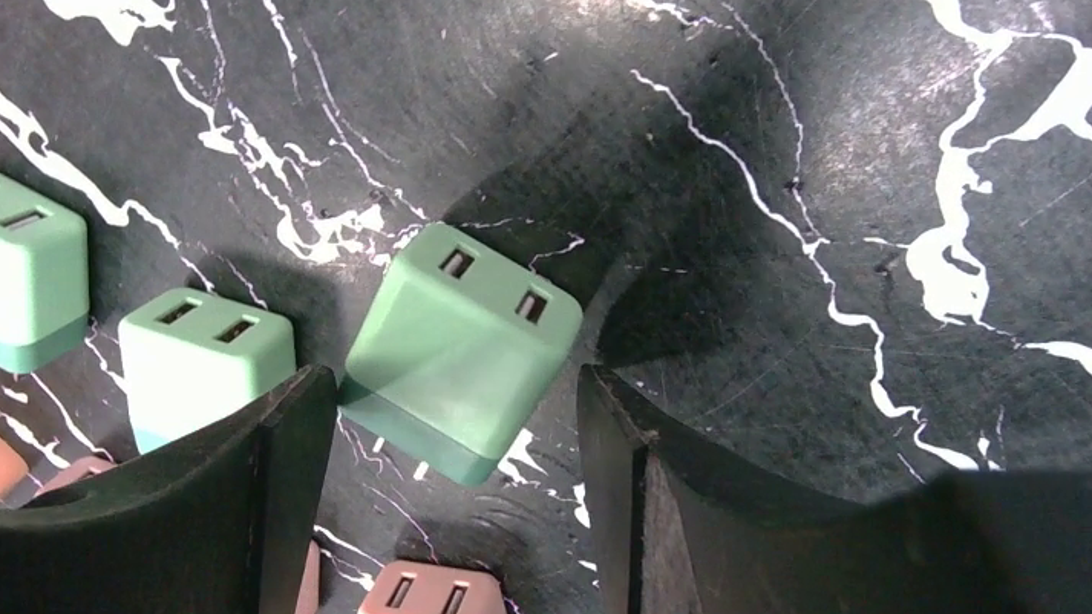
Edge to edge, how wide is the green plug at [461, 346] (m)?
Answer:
0.039
